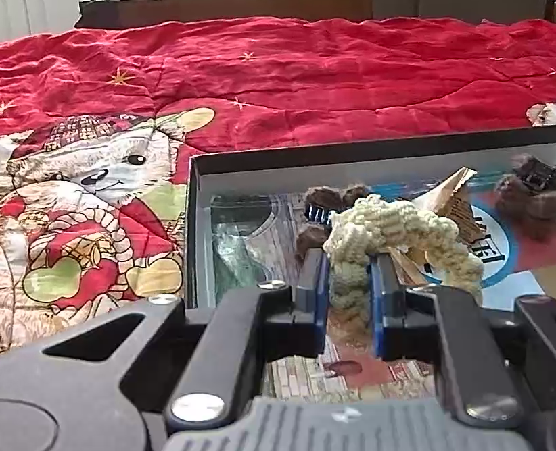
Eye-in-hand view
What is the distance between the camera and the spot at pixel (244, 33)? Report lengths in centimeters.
54.2 cm
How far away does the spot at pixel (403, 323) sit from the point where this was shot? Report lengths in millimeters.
98 mm
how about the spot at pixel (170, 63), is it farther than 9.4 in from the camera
yes
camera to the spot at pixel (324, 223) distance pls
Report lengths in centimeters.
27.2 cm
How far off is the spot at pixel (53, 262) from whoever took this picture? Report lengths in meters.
0.294 m
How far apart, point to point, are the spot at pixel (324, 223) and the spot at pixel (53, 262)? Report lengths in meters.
0.169 m
